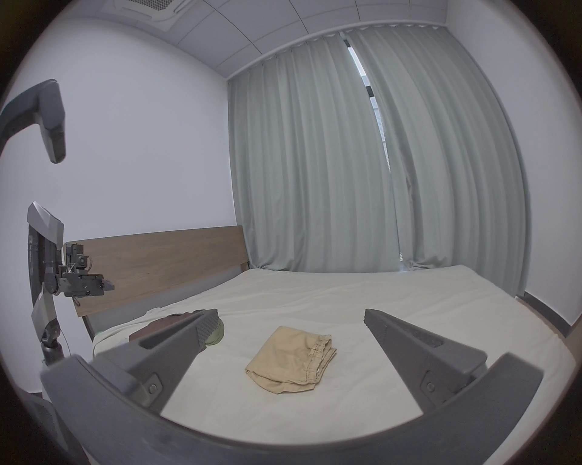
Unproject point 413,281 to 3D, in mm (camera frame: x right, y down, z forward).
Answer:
(795, 317, 830)

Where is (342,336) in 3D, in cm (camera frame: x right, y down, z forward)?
(20.0, 39.3, 51.2)

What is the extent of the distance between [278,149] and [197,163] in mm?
780

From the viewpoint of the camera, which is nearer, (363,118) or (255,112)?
(363,118)

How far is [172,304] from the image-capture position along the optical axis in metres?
0.808

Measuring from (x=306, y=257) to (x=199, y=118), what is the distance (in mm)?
1778

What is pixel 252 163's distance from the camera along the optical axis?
1.491 m

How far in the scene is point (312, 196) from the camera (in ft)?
4.286

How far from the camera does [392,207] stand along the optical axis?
1.052 m

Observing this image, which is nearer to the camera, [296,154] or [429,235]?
[429,235]

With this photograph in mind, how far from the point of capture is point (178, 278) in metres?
0.954

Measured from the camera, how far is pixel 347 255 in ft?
4.149

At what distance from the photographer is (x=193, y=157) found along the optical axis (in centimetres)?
121.6

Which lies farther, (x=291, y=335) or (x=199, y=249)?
(x=199, y=249)

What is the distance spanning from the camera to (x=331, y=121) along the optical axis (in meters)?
1.153

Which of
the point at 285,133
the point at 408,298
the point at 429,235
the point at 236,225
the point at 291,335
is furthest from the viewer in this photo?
the point at 236,225

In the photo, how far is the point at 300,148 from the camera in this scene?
1318 millimetres

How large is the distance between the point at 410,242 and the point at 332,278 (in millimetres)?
671

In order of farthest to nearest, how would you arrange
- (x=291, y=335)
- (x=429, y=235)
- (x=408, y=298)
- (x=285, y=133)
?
(x=285, y=133), (x=429, y=235), (x=408, y=298), (x=291, y=335)

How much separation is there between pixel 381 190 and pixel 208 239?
146.3cm

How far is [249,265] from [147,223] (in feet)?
3.464

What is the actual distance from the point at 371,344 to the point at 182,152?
1.772 metres

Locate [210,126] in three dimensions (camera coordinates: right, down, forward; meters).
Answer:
(-0.862, -1.153, 1.397)
